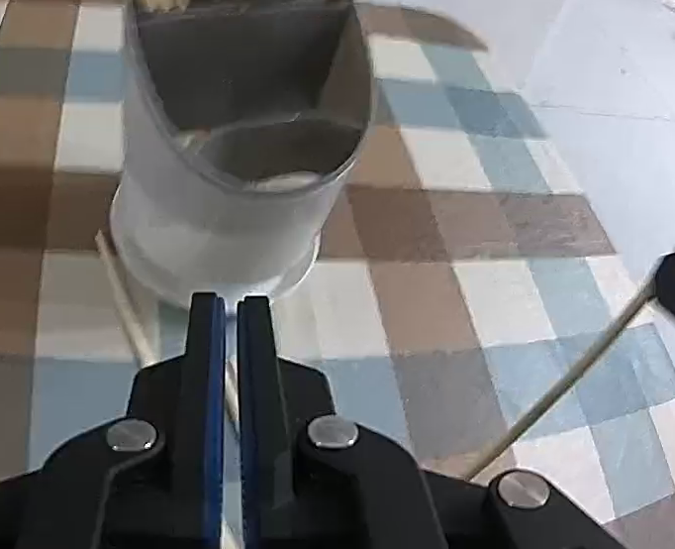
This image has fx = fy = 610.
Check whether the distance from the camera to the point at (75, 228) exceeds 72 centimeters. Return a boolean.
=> false
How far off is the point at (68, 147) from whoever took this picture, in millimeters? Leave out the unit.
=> 350
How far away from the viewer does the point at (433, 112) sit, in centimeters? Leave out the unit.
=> 49.0
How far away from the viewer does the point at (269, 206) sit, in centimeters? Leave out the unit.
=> 24.4
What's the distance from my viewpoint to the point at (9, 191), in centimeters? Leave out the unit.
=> 31.6
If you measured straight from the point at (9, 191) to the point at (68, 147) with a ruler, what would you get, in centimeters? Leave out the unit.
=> 5.2
